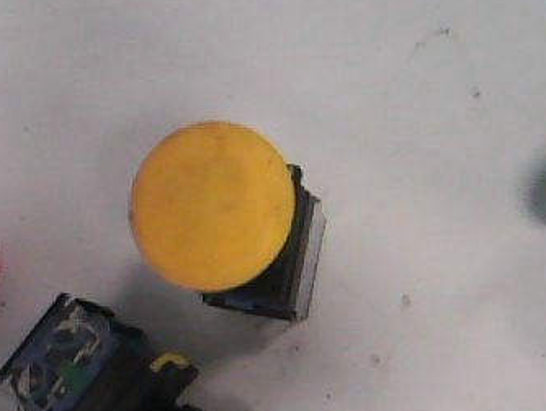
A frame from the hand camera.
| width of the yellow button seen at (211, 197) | 3.8 centimetres |
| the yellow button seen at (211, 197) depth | 17.8 centimetres |
